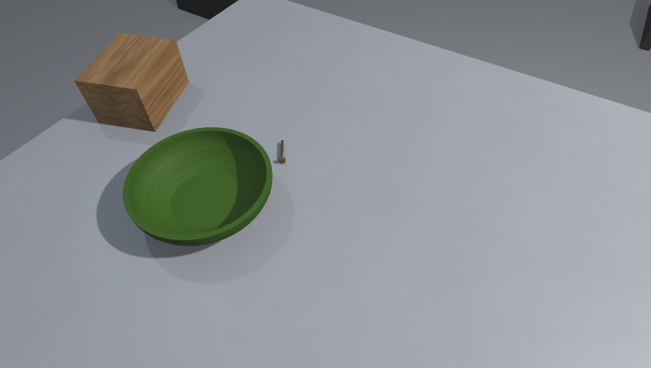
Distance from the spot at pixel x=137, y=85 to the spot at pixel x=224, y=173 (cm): 11.7 cm
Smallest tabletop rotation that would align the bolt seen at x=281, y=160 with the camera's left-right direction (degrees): 87 deg
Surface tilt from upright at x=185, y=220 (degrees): 89 deg
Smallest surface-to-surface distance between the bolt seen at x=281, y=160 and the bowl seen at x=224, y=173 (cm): 2.1 cm
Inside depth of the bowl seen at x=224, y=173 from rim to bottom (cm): 2.9 cm
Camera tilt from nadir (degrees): 39 deg
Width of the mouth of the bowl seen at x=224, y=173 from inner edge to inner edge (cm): 11.3 cm
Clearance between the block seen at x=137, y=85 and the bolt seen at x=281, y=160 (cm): 13.2 cm
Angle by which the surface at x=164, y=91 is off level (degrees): 90 deg
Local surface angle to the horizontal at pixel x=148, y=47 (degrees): 0 deg
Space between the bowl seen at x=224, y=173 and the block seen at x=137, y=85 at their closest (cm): 5.2 cm
